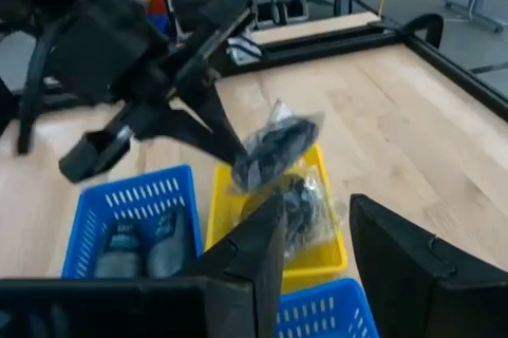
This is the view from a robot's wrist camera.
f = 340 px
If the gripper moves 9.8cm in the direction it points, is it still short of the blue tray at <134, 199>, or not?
Yes
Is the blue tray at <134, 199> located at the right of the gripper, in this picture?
No
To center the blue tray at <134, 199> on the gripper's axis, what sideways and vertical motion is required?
Left 16.9cm / down 12.1cm
